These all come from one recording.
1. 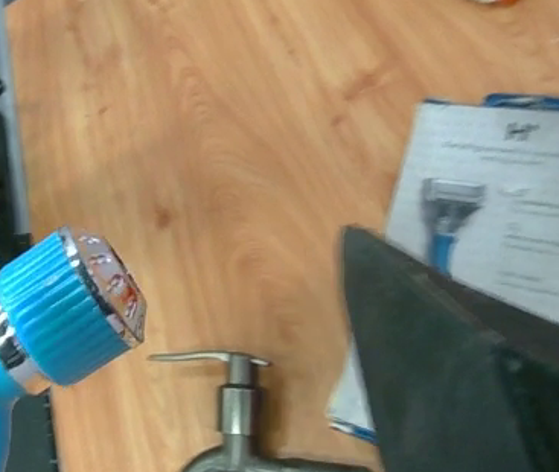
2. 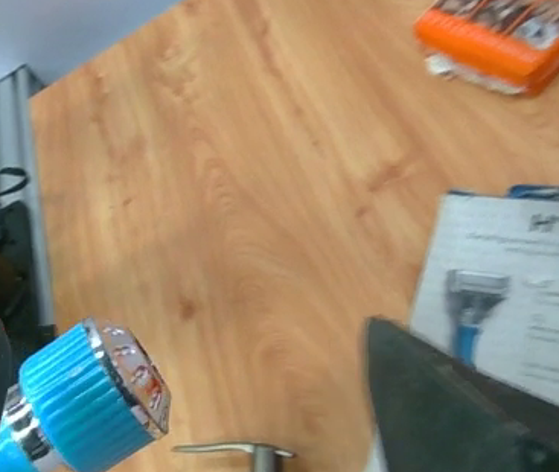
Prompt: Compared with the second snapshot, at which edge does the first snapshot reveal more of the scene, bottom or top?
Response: Bottom

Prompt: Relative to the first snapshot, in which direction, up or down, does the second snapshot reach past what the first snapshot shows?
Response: Up

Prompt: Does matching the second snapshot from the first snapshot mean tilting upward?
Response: Yes

